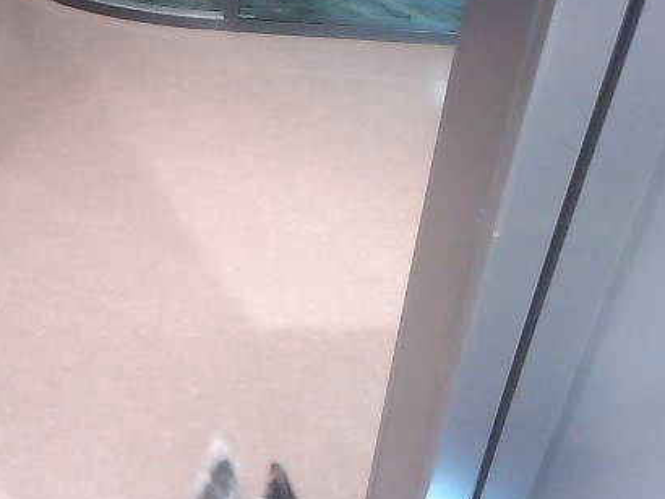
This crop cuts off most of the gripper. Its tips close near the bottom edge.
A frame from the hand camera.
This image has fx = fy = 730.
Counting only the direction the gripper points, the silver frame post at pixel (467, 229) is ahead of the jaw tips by 171mm.
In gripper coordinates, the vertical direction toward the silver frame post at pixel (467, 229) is down.
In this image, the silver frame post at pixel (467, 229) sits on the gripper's right.
